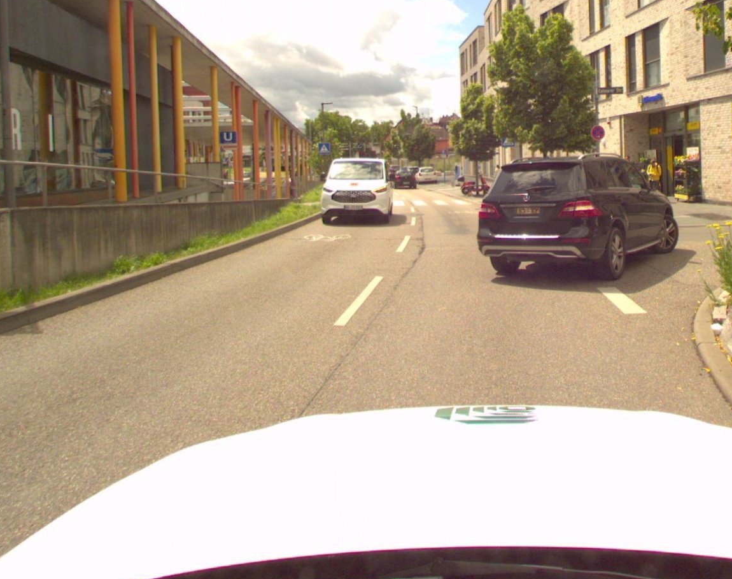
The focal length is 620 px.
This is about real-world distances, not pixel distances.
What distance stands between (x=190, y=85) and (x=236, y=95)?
2296 millimetres

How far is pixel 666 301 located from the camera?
6.68 metres

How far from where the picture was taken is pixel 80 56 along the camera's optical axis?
53.4ft

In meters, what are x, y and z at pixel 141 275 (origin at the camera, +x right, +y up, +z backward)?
(-2.92, 0.26, -9.10)

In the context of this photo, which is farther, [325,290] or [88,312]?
[325,290]

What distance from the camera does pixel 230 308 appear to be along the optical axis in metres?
7.49

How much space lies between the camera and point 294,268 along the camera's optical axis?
10.3 metres

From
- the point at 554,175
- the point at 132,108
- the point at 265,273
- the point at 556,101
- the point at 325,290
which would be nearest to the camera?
the point at 554,175

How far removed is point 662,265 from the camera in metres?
9.11

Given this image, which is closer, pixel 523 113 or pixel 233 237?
pixel 233 237

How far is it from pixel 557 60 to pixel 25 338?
14775 millimetres

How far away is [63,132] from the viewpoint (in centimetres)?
1613

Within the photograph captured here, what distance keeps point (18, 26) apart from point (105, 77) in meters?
4.94

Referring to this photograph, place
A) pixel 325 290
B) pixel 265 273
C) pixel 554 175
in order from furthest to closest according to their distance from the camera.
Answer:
pixel 265 273
pixel 325 290
pixel 554 175

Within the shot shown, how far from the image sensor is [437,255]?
11.4 metres

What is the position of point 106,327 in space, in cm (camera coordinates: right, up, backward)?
(-245, -30, -677)

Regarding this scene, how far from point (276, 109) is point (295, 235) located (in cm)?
3461

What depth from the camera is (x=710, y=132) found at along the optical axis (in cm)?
1898

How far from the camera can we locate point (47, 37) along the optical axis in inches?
565

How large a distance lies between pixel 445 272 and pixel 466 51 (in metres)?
58.8

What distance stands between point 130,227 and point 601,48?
24460mm

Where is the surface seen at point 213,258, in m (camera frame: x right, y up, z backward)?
(-2.52, 0.58, -11.38)

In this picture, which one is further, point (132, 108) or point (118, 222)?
point (132, 108)
